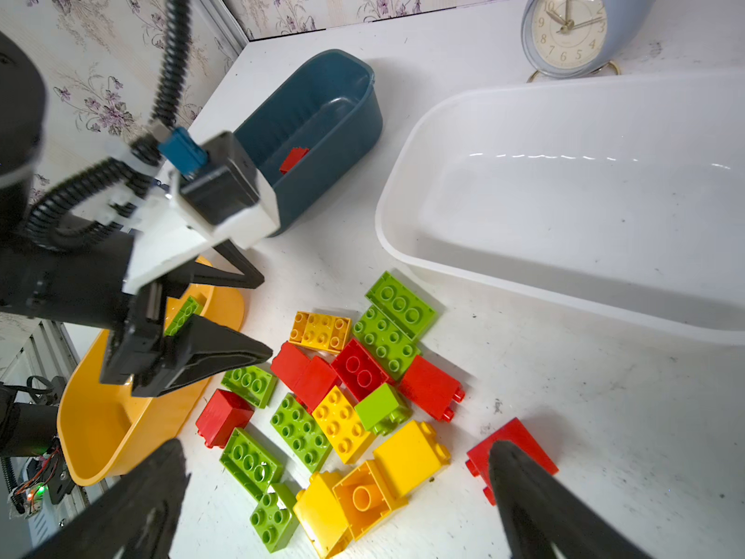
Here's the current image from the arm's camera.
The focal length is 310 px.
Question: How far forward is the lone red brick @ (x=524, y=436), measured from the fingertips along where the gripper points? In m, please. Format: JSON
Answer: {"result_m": 0.066}

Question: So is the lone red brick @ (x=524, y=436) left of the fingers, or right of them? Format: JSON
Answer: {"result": "right"}

